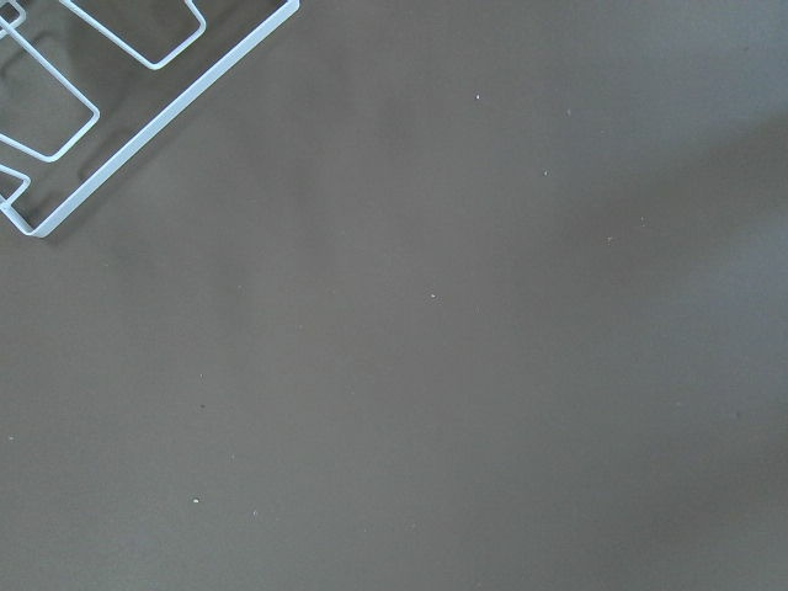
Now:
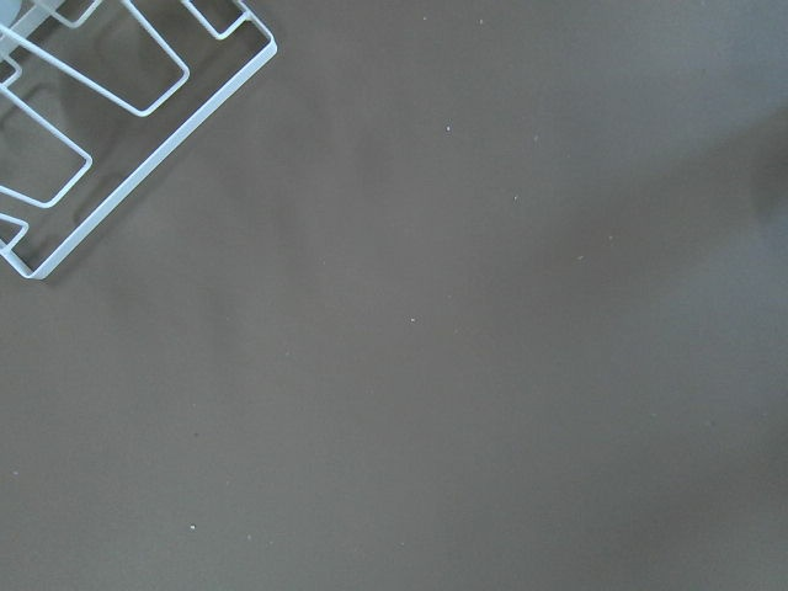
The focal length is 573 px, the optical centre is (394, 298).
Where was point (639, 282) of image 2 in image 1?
[667, 267]
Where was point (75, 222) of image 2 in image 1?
[80, 178]
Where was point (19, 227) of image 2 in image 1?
[20, 181]
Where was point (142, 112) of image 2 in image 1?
[154, 65]
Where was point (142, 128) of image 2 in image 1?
[154, 82]
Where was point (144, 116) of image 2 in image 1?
[157, 69]
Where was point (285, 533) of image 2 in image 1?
[291, 511]
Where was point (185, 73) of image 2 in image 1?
[201, 24]
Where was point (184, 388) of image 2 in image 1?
[190, 358]
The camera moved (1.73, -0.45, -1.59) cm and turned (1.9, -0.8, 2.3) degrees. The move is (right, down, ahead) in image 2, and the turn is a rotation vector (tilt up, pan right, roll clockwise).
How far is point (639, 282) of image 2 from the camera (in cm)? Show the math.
Same point in image 1: (667, 267)
Lens distortion: small
Without the rotation = (667, 267) rotated by (-1.9, 0.8, -2.3) degrees = (675, 275)
Shift in x = 675 − 639 = 36 px
Pixels from centre = 675 − 394 = 281 px
Depth = (focal length × move right − pixels from centre × move ahead) ÷ shift = (573 × 1.73 − 281 × (-1.59)) ÷ 36 = (991.29 − (-446.79)) ÷ 36 = 1438.08 ÷ 36 = 39.9 cm
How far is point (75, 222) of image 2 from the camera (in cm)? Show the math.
Same point in image 1: (80, 178)
Lens distortion: small
Without the rotation = (80, 178) rotated by (-1.9, 0.8, -2.3) degrees = (88, 211)
Shift in x = 88 − 75 = 13 px
Pixels from centre = 88 − 394 = -306 px
Depth = (focal length × move right − pixels from centre × move ahead) ÷ shift = (573 × 1.73 − (-306) × (-1.59)) ÷ 13 = (991.29 − 486.54) ÷ 13 = 504.75 ÷ 13 = 38.8 cm
